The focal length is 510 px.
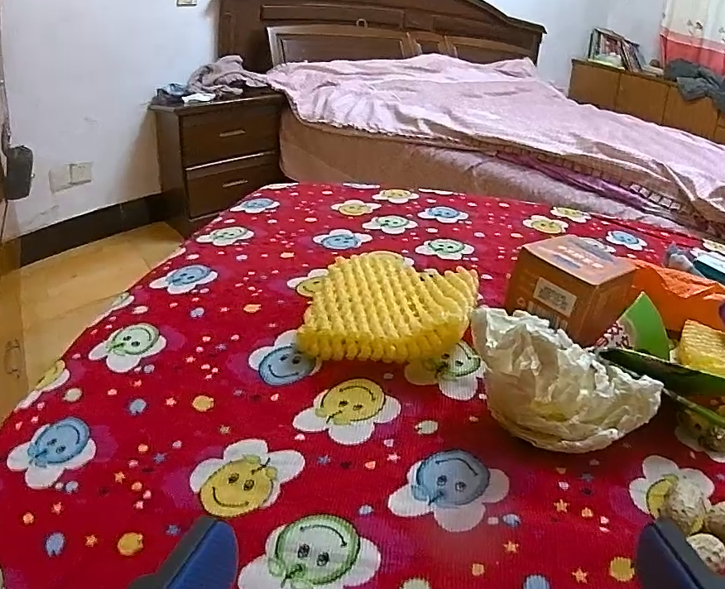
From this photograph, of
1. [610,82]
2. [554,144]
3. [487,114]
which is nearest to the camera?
[554,144]

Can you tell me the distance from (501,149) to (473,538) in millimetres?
1172

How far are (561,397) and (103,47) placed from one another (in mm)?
2110

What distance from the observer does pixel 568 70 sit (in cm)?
331.7

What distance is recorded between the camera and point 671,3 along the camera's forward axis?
2767 millimetres

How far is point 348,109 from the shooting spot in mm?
1653

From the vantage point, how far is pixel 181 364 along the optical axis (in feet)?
0.751

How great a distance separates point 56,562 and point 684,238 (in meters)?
0.530

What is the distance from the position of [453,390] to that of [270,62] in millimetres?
2147

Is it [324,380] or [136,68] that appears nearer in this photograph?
[324,380]

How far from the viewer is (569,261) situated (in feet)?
0.737

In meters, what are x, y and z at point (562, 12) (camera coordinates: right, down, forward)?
(1.295, -2.064, 3.016)

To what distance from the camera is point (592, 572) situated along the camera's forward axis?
127 millimetres

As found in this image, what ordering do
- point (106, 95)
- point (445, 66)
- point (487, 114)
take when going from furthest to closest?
1. point (445, 66)
2. point (106, 95)
3. point (487, 114)

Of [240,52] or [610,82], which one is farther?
[610,82]

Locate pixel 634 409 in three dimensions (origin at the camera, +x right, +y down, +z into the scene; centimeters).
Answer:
(10.1, 4.1, 16.7)

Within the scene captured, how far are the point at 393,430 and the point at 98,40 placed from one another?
2.073 m

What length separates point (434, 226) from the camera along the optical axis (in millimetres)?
396

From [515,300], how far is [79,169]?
2.037m

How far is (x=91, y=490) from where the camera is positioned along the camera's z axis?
0.524 ft

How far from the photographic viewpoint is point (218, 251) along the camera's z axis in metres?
0.345

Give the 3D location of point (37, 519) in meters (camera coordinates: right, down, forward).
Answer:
(-0.123, 0.074, 0.145)

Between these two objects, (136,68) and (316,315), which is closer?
(316,315)
